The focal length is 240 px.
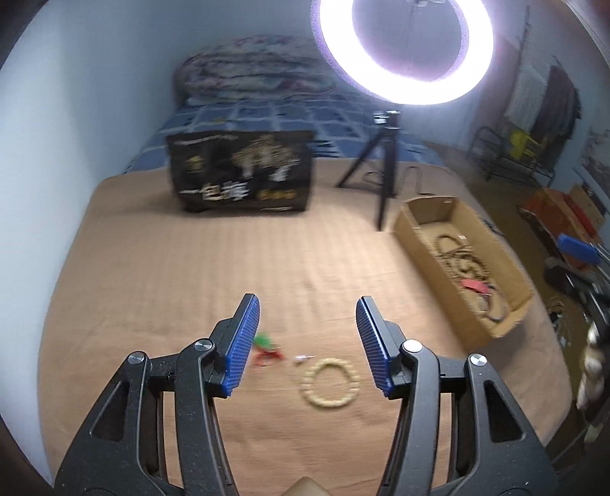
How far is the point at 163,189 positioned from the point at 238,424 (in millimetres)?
440

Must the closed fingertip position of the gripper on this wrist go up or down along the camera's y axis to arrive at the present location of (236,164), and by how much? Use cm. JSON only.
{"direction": "up", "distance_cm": 15.2}

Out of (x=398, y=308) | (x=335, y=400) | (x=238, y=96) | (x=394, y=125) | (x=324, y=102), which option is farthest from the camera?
(x=324, y=102)

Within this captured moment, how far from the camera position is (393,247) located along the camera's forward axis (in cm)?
37.9

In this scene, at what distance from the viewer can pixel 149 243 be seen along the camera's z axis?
1.067ft

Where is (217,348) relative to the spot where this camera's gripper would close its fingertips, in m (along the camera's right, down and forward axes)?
(-0.032, 0.004, -0.056)

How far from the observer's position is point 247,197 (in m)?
0.37

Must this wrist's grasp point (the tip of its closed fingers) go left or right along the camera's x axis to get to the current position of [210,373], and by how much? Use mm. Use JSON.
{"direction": "left", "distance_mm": 32}

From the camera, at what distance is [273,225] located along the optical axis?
38.4 cm

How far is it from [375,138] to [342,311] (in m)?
0.29

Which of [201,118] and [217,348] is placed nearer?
[217,348]

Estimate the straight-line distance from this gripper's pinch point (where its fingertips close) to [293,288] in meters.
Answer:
0.18

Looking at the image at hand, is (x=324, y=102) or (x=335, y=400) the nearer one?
(x=335, y=400)

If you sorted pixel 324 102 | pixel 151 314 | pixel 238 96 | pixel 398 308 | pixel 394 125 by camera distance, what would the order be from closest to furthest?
pixel 151 314 → pixel 398 308 → pixel 394 125 → pixel 238 96 → pixel 324 102

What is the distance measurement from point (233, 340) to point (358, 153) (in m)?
0.65

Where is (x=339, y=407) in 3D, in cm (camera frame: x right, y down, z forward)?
(3.7, 18.2, 20.8)

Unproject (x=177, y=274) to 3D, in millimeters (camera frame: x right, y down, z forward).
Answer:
(-184, 48, 298)

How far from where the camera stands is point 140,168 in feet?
1.64

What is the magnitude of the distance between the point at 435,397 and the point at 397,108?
38.3 centimetres

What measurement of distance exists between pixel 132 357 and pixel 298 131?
12.88 inches

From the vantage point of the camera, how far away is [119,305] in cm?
24.6

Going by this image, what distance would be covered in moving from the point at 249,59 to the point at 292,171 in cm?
80.7

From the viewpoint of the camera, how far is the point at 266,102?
35.62 inches

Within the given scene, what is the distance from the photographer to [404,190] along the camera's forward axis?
503mm

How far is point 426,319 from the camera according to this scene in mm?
289

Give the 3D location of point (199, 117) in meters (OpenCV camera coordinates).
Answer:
(-0.414, -0.480, 0.760)

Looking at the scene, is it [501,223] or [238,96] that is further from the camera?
[501,223]
